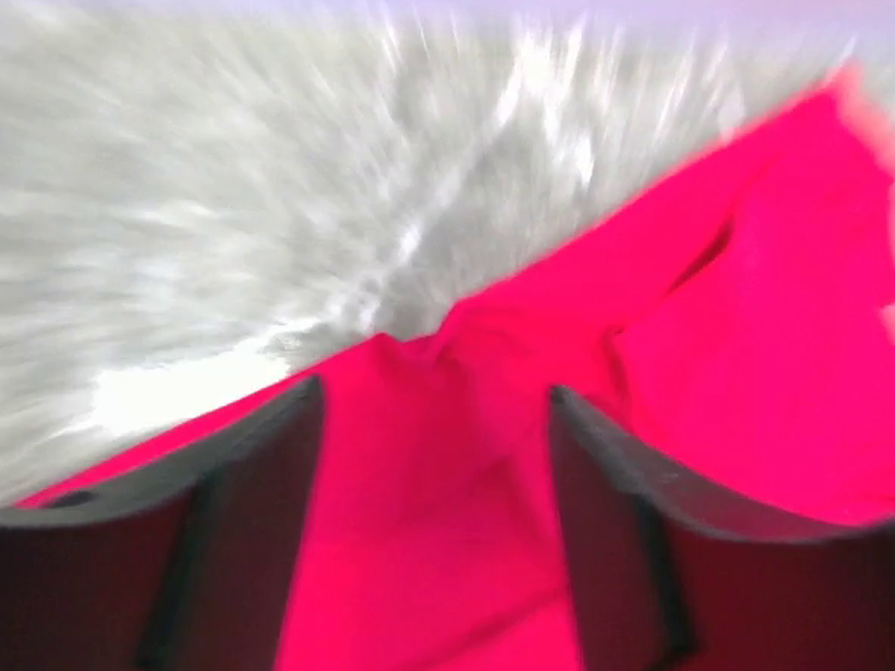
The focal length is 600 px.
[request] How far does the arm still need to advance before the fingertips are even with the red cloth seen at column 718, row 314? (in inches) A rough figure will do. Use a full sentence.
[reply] In the gripper's forward direction, the gap from the tips to the red cloth seen at column 718, row 314 measures 5 inches.
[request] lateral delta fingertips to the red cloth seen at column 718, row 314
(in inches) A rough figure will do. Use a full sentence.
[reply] The lateral offset of the red cloth seen at column 718, row 314 from the gripper fingertips is 6 inches to the right.
